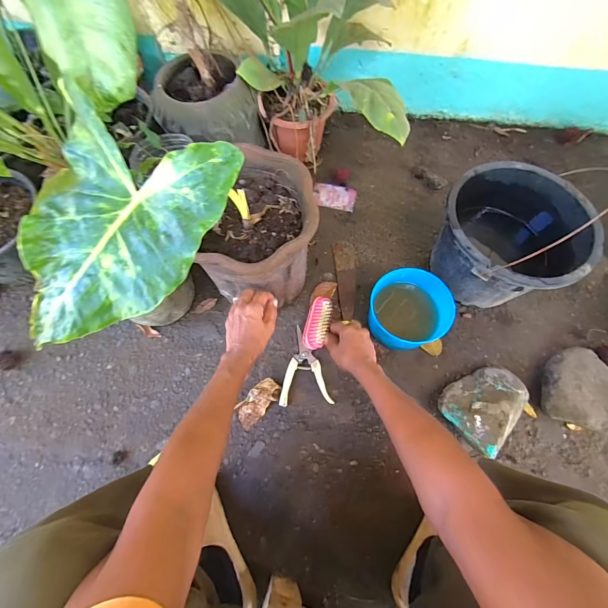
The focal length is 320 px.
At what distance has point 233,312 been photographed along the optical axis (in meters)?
0.516

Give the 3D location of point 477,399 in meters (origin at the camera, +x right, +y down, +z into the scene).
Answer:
(0.331, 0.183, 0.609)

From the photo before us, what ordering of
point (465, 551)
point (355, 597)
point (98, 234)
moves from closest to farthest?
point (465, 551), point (98, 234), point (355, 597)

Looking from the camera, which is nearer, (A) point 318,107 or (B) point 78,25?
(B) point 78,25

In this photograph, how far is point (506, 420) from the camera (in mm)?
566

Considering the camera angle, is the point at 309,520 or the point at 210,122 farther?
the point at 210,122

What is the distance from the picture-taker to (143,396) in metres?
0.684

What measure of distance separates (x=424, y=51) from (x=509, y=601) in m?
1.038

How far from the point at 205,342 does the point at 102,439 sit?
0.277 metres

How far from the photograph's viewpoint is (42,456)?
64.3cm

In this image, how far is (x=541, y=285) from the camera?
54.5 centimetres

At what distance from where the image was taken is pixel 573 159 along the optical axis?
0.909m

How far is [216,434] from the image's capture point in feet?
1.174

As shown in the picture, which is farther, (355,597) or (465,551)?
(355,597)

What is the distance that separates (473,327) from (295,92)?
0.688 metres

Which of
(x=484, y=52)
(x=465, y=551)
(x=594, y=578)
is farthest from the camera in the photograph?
(x=484, y=52)

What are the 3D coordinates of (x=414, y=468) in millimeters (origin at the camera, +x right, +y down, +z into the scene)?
(119, 176, 343)

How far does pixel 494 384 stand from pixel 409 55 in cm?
82.6

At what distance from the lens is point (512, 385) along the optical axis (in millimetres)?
623

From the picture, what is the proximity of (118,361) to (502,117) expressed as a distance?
4.053 ft

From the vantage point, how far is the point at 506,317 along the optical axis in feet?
2.456

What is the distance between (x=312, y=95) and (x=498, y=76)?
0.509m

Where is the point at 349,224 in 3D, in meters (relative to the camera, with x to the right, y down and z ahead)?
(0.120, -0.208, 0.838)
